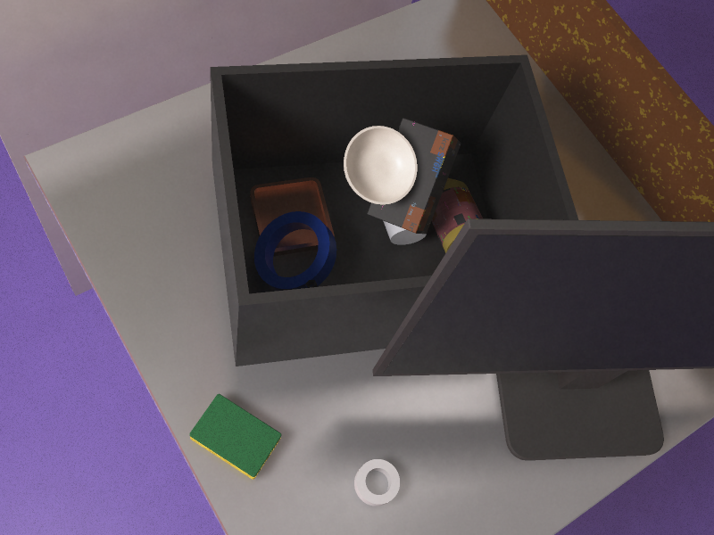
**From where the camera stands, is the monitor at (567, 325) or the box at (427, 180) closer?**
The monitor

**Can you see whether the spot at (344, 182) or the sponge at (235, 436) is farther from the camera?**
The spot at (344, 182)

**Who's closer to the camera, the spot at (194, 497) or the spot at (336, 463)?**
The spot at (336, 463)

